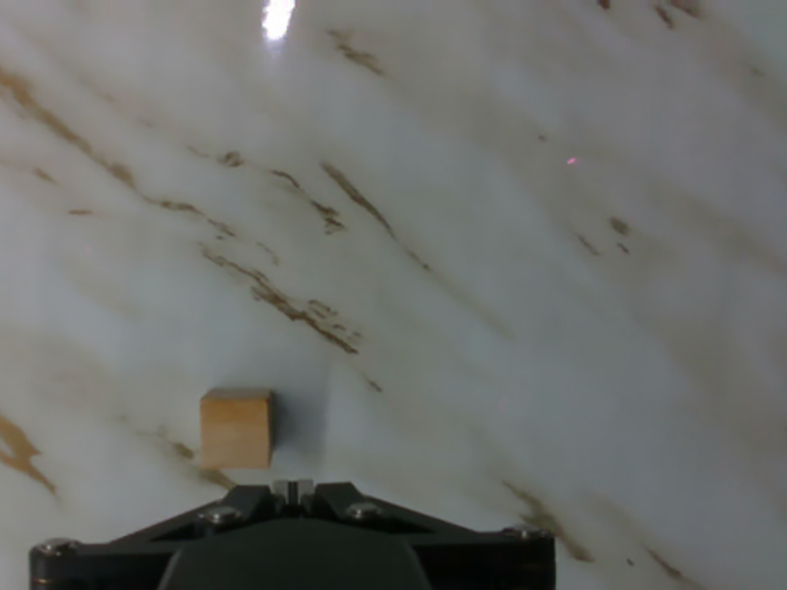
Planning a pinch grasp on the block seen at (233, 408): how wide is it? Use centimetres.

about 3.0 cm

